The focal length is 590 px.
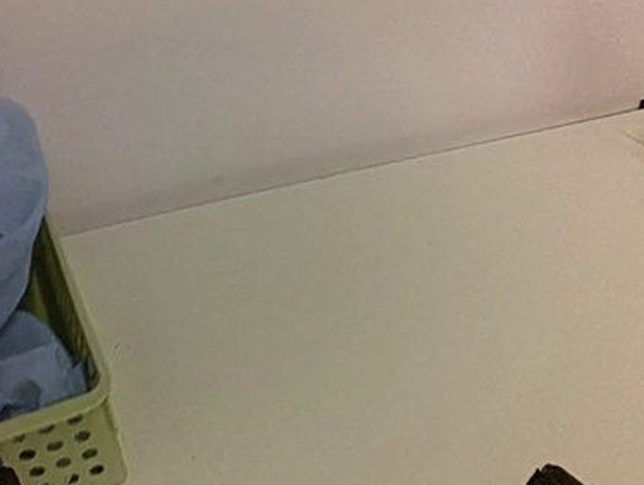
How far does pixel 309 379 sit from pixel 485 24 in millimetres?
482

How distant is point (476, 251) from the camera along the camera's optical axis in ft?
1.636

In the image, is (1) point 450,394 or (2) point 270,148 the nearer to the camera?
(1) point 450,394

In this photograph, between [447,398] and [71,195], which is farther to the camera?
[71,195]

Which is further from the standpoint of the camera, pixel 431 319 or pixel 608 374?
pixel 431 319

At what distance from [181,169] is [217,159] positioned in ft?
0.125

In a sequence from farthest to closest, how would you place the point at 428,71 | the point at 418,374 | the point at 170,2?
1. the point at 428,71
2. the point at 170,2
3. the point at 418,374

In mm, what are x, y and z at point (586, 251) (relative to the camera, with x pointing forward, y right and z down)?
(496, 241, 11)

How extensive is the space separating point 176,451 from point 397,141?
453 mm

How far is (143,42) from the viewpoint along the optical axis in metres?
0.483

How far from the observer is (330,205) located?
1.858 ft

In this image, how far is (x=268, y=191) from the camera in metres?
0.587

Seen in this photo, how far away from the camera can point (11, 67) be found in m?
0.437

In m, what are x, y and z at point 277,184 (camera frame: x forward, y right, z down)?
(0.624, -0.048, -0.062)

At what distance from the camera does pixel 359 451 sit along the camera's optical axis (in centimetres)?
32.8

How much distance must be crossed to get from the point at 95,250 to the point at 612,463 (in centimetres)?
44.3

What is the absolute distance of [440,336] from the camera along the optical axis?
0.409m

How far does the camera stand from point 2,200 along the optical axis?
304 mm

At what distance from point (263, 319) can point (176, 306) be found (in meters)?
0.070

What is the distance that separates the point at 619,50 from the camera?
79.0 centimetres

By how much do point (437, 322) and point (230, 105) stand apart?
289 millimetres

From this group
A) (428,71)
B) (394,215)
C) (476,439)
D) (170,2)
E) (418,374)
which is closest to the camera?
(476,439)

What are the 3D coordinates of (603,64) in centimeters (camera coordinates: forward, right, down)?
(78.6, 42.9, -26.0)
